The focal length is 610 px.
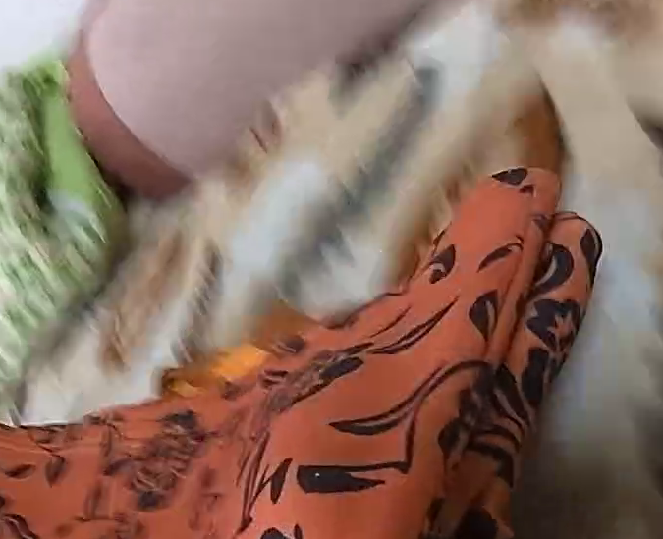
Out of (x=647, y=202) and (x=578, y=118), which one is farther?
(x=578, y=118)

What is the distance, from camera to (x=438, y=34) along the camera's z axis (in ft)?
1.434

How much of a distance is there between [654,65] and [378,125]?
203 millimetres

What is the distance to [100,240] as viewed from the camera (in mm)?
630

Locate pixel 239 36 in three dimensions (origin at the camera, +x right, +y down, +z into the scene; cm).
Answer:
(-8.8, -23.2, 56.0)

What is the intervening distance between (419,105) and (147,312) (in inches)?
12.08

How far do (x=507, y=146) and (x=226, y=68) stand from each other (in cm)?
35.1

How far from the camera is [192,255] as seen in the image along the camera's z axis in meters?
0.537

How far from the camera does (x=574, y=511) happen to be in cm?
19.4

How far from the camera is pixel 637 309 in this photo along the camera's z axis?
22.2 centimetres

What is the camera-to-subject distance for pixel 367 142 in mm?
425

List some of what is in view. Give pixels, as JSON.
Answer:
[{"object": "garment", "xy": [222, 485]}]

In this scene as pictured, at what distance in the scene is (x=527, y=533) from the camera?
0.202 metres

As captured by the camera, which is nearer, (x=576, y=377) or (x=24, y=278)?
(x=576, y=377)

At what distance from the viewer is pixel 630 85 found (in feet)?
0.921

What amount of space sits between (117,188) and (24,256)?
0.156m

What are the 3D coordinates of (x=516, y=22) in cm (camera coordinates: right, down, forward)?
(12.0, -17.1, 37.0)

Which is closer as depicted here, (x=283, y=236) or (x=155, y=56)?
(x=283, y=236)
